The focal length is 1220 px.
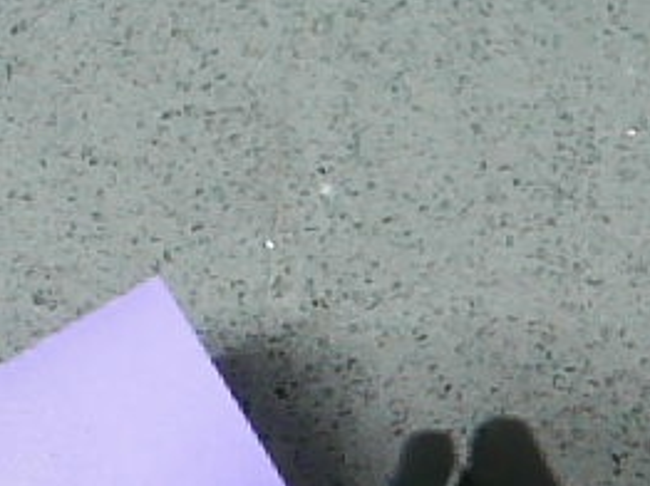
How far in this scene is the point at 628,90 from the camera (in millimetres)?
328

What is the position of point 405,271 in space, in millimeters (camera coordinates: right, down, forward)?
(21, 7, 314)

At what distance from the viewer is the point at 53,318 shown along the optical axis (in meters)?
0.317

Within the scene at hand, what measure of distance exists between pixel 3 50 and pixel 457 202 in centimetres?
13.2

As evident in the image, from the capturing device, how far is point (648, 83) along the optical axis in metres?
0.328

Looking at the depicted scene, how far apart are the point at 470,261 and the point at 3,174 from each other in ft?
0.409

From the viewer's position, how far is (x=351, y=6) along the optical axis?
345 mm

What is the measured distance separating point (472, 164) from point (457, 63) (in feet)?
0.103

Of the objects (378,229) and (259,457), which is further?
(378,229)

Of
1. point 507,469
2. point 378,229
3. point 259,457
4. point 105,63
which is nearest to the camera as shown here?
point 507,469

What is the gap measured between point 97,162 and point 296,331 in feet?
0.235

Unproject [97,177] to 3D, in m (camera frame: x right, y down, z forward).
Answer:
(-0.059, -0.018, 0.331)

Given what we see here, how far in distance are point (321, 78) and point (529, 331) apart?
3.60 inches

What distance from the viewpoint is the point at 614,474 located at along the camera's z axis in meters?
0.290

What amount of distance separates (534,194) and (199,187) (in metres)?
0.088

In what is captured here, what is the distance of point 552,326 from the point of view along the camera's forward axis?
0.305 metres

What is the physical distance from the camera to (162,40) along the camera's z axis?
345mm

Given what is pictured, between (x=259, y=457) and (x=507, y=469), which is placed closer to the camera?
(x=507, y=469)

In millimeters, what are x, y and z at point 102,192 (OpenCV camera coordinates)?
(-58, -14, 329)

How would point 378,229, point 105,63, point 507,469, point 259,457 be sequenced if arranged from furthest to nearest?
1. point 105,63
2. point 378,229
3. point 259,457
4. point 507,469

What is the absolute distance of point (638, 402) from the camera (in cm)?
29.6

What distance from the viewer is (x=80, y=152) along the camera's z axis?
334 millimetres

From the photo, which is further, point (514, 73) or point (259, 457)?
point (514, 73)
